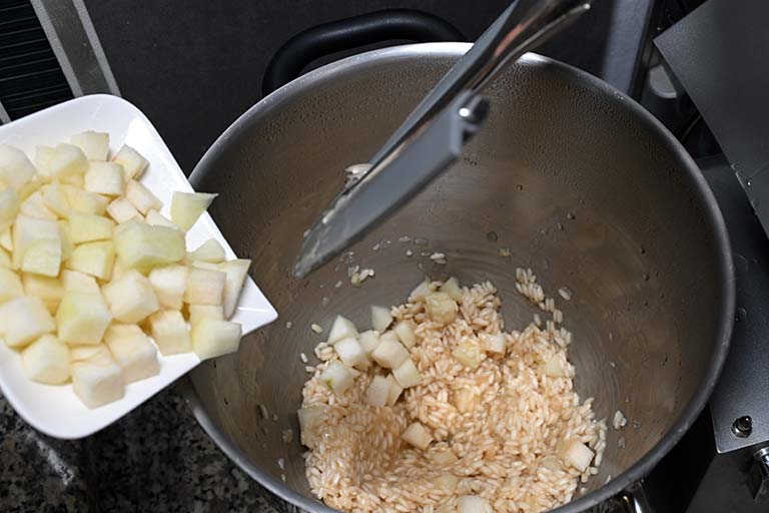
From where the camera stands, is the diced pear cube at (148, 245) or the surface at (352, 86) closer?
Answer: The diced pear cube at (148, 245).
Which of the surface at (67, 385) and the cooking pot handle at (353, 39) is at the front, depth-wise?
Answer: The surface at (67, 385).
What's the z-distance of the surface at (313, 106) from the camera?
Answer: Around 59.2 centimetres.
